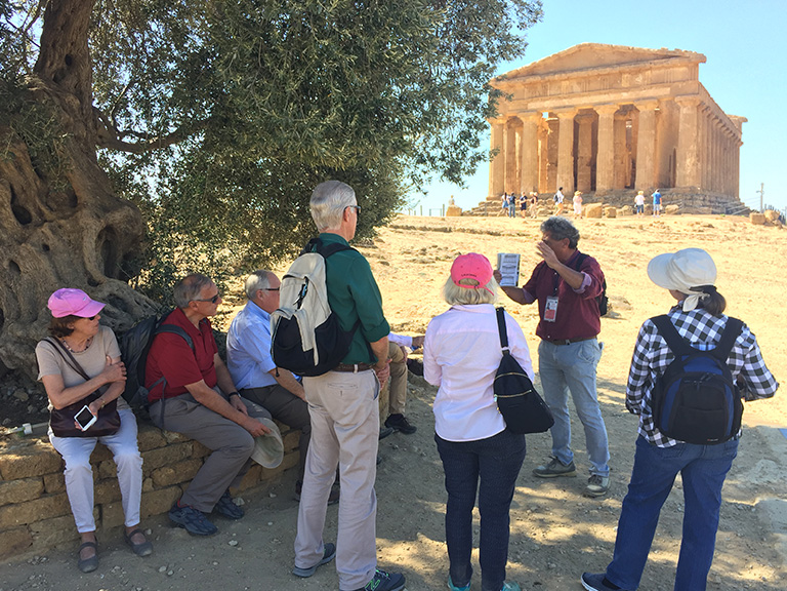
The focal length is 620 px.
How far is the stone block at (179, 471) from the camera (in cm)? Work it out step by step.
Edge pixels: (151, 478), (202, 462)
Real size ≈ 38.6 cm
Size in pixels = √((202 - 151)² + (478 - 462)²) = 53 px
Depth = focal length × real size / size in pixels = 620 × 38.6 / 53 = 451.5 cm
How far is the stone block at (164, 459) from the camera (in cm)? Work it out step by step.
Edge pixels: (143, 464), (192, 444)
Real size ≈ 37.4 cm
Size in pixels = √((192 - 143)² + (464 - 444)²) = 53 px
Depth = focal length × real size / size in pixels = 620 × 37.4 / 53 = 437.5 cm
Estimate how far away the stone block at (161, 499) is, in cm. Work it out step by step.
Edge pixels: (141, 504), (181, 493)
Real size ≈ 29.0 cm
Size in pixels = √((181 - 141)² + (504 - 493)²) = 41 px
Depth = focal length × real size / size in pixels = 620 × 29.0 / 41 = 438.5 cm
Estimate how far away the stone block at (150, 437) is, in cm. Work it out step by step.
Edge pixels: (138, 441), (166, 441)
Real size ≈ 19.9 cm
Size in pixels = 166 - 138 = 28 px
Depth = focal length × real size / size in pixels = 620 × 19.9 / 28 = 440.6 cm
